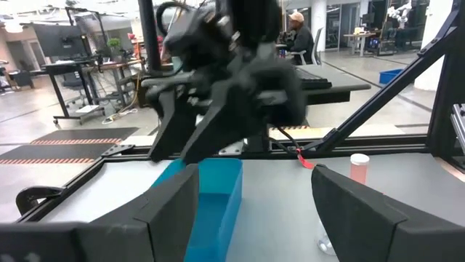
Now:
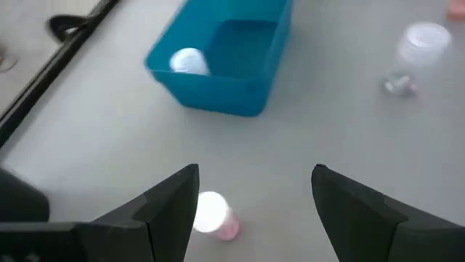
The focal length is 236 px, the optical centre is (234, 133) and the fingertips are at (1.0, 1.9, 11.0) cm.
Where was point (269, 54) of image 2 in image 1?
[222, 223]
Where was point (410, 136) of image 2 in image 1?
out of view
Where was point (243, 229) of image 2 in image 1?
out of view
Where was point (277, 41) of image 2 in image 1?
[228, 211]
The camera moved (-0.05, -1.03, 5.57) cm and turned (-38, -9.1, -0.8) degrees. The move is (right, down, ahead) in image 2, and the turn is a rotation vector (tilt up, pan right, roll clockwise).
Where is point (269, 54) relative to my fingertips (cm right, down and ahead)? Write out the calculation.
In image 1: (222, 223)
Lens distortion: small
Corrected for the turn = (222, 223) rotated by (38, 9.1, 0.8) degrees = (261, 60)
Parallax in x = 261 - 269 = -8 px, too small to triangulate
Depth ≈ 20.4 cm
Right of the camera = (x - centre x) * depth / focal length = (269 - 234) * 20.4 / 236 = 3.0 cm
Down from the camera = (y - centre y) * depth / focal length = (54 - 133) * 20.4 / 236 = -6.8 cm
Offset = (right, down, depth) - fingertips = (3.0, -6.8, 20.4) - (1.0, 1.9, 11.0) = (2.0, -8.7, 9.4) cm
Would closing now pinch that exact spot? no
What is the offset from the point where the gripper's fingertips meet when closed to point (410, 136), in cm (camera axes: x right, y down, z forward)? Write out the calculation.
In image 1: out of view, so can't triangulate
Depth ≈ 20.9 cm
Right of the camera ≈ 15.8 cm
Down from the camera ≈ 0.3 cm
Offset = (right, down, depth) - fingertips = (15.8, 0.3, 20.9) - (1.0, 1.9, 11.0) = (14.8, -1.6, 9.9) cm
Would closing now pinch that exact spot? no
